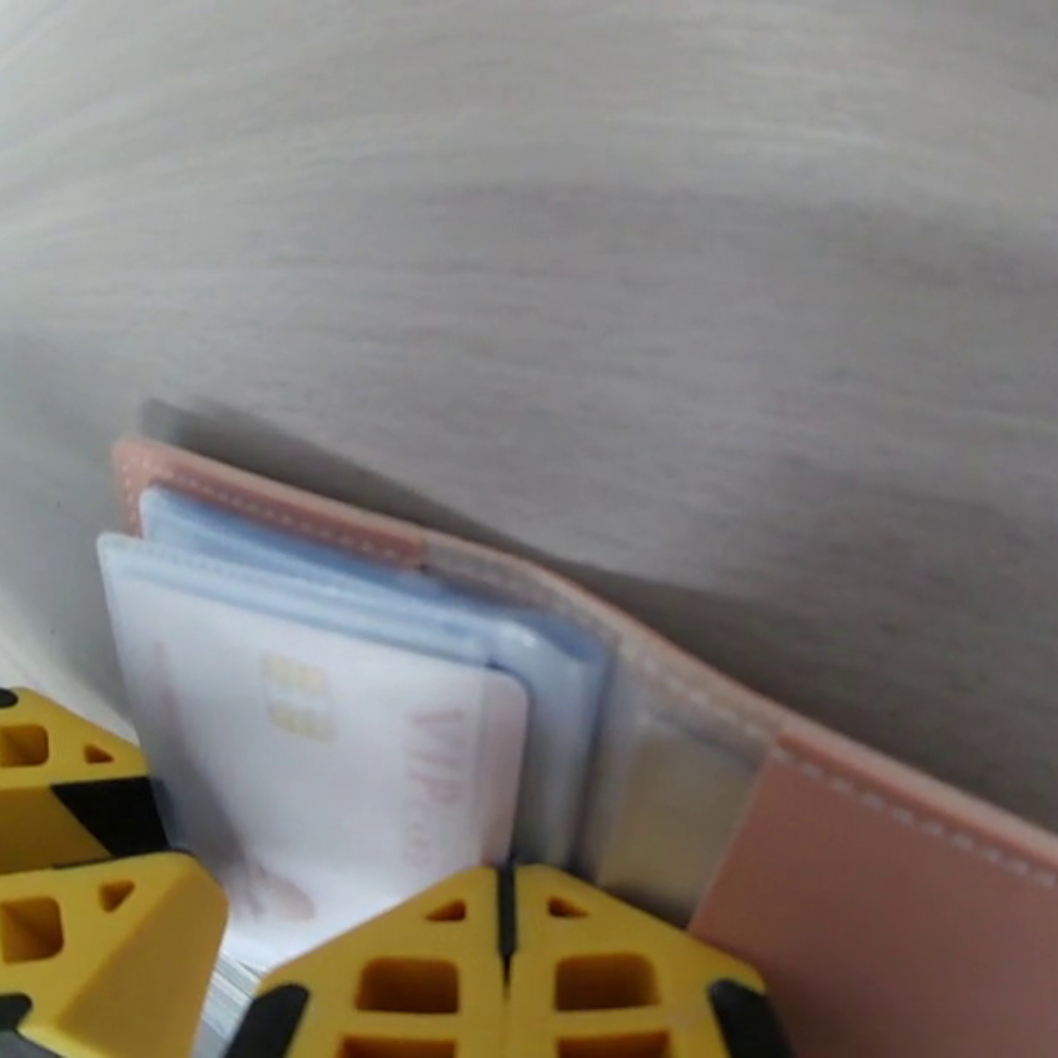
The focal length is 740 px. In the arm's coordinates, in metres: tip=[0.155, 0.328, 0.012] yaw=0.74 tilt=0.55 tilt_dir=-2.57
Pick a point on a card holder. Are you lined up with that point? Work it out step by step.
Card holder: at (916, 923)
Going straight down, the gripper lands at: (553, 880)
Error right in the picture: about 0.046 m
Error up in the picture: about 0.025 m, ignoring height (the point only appears below the landing spot because of the viewpoint)
Picture right, in the arm's axes = (cos(yaw), sin(yaw)) = (cos(0.74), sin(0.74)) = (0.738, 0.674)
Picture up, in the arm's axes = (-sin(yaw), cos(yaw)) = (-0.674, 0.738)
Move = error right * picture right + error up * picture up = 0.046 * (0.738, 0.674) + 0.025 * (-0.674, 0.738) = (0.017, 0.049) m
Target = tip + move = (0.155, 0.328) + (0.017, 0.049) = (0.172, 0.377) m
Length of the move = sqrt(0.017^2 + 0.049^2) = 0.052 m
Lined up (within 0.02 m)? 0.052 >= 0.02, so no
